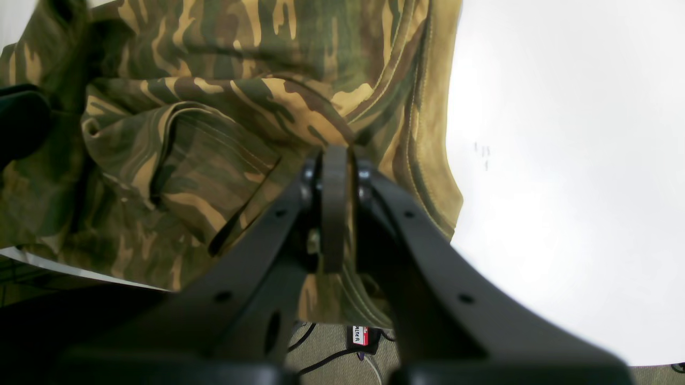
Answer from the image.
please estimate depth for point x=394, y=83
approx. 15.6 cm

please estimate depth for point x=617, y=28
approx. 15.0 cm

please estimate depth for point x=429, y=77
approx. 15.7 cm

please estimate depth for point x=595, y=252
approx. 16.3 cm

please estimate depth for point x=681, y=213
approx. 15.0 cm

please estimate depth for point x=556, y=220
approx. 16.7 cm

